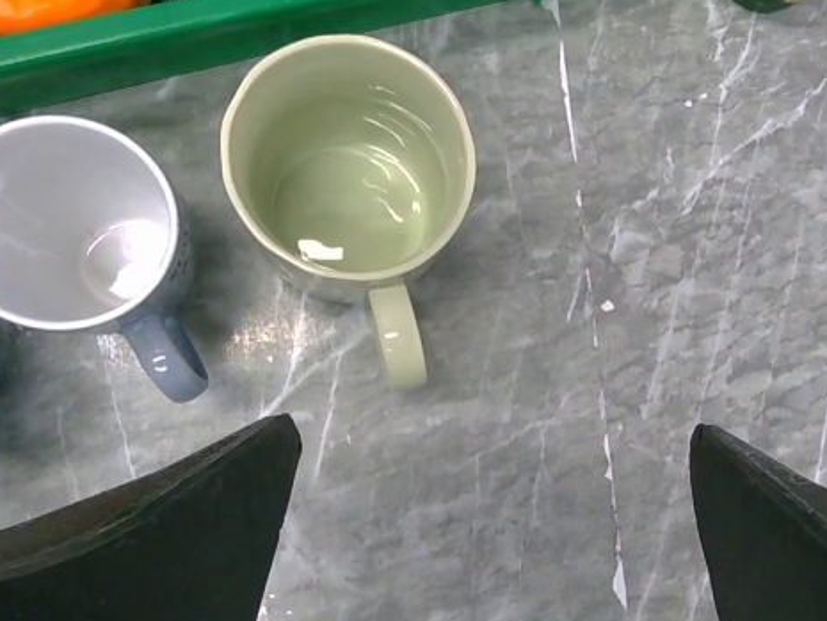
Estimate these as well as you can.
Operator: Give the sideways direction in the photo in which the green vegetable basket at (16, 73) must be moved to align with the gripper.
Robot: Right.
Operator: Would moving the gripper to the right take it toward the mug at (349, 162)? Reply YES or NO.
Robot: NO.
